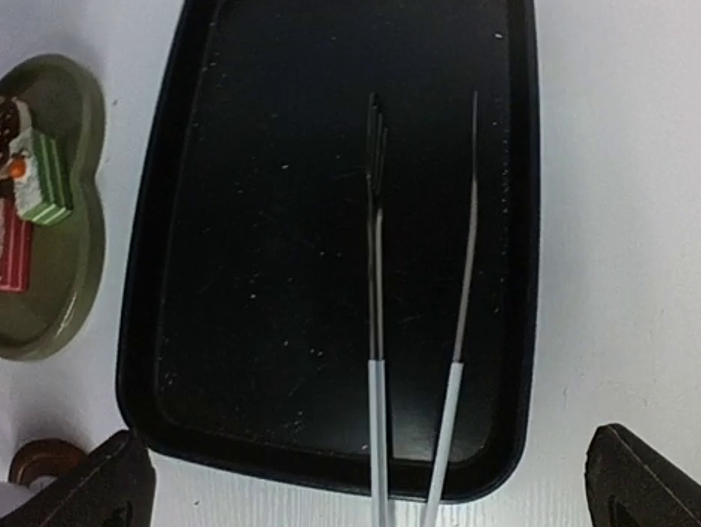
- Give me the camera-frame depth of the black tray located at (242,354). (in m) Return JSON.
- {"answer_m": 0.294}
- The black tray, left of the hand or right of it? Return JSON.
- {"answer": "left"}
